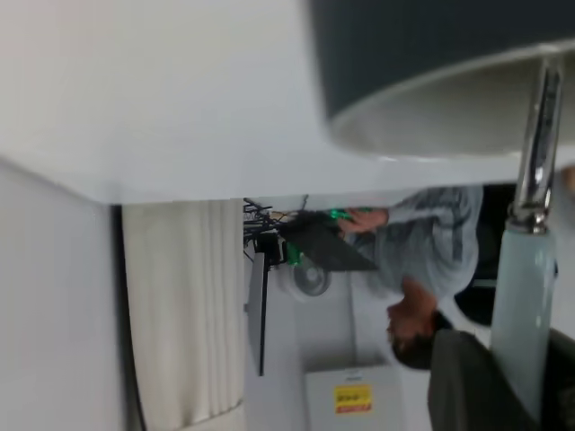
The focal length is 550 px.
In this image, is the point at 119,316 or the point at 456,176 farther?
the point at 119,316

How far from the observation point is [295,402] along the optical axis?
9.926ft

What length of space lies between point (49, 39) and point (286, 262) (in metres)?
2.068

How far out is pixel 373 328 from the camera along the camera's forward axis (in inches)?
119.38

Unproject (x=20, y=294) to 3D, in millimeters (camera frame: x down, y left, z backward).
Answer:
(69, 246, -516)

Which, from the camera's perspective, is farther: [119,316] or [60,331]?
[119,316]

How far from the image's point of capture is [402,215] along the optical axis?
1660 millimetres

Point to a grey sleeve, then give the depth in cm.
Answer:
(422, 243), 187.6 cm

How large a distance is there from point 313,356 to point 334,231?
4.890 ft

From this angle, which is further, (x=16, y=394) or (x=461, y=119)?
(x=16, y=394)

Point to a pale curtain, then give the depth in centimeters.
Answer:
[184,314], 80.8 centimeters

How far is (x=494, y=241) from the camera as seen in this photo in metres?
2.205

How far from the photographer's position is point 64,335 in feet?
2.020

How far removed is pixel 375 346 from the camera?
302.5 cm

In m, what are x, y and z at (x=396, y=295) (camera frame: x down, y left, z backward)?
(0.280, -0.417, -2.024)

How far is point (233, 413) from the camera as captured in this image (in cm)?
85.6

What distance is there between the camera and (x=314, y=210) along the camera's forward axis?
1.626 metres

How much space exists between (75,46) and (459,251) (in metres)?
1.695

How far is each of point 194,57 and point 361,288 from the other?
2833 millimetres
